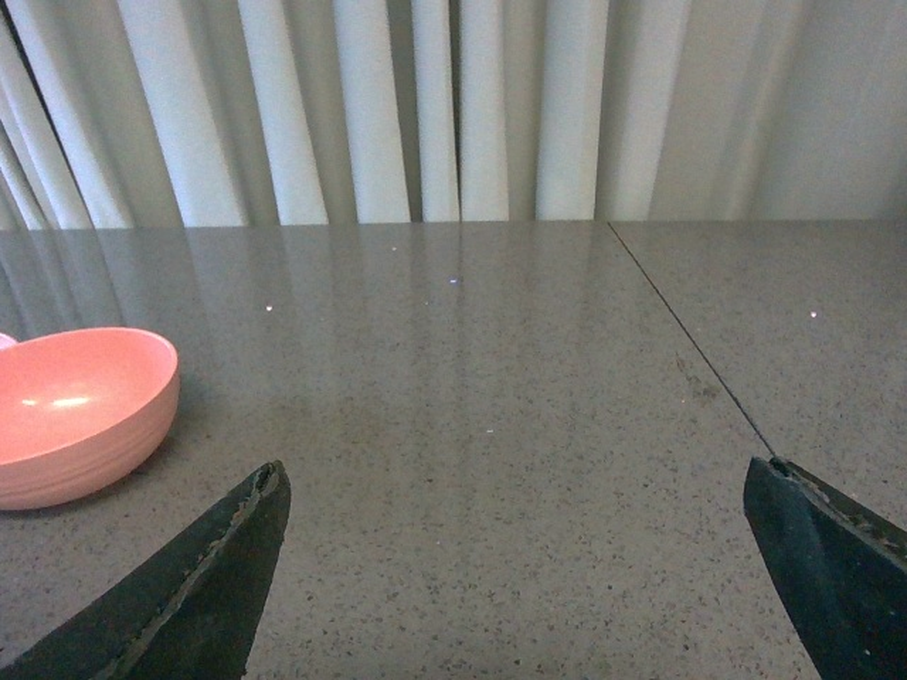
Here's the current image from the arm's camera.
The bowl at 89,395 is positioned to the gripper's left.
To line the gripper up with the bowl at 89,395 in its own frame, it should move 24.7 centimetres left and 14.1 centimetres down.
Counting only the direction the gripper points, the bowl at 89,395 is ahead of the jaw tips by 22.4 centimetres.
